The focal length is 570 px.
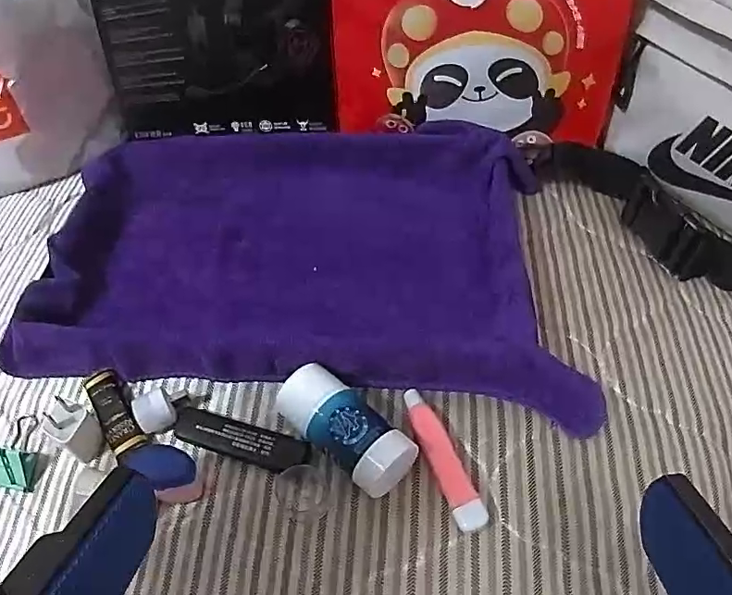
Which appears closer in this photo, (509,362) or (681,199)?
(509,362)

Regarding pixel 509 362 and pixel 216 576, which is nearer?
pixel 216 576

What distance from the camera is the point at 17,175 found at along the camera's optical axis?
0.47 m

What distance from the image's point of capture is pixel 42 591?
6.7 cm

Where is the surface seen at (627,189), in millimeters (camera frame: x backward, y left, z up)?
(-426, -213, 90)

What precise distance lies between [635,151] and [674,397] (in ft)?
0.73

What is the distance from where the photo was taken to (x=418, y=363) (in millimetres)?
312

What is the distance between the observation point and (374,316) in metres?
0.36

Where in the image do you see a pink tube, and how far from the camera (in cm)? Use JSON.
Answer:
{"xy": [446, 461], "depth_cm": 28.7}

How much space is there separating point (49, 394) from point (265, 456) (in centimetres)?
16.8

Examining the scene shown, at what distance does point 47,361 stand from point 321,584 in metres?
0.23

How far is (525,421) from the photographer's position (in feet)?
1.02

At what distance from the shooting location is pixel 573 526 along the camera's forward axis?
0.27m

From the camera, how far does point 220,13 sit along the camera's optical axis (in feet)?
1.35

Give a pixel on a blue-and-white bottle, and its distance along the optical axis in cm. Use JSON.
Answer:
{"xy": [347, 428], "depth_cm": 28.0}

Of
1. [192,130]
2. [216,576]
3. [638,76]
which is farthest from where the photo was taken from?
[192,130]

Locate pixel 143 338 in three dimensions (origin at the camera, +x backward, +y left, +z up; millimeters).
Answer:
(-322, 133, -24)

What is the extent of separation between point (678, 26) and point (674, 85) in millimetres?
48

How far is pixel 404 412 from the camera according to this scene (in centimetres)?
32.1
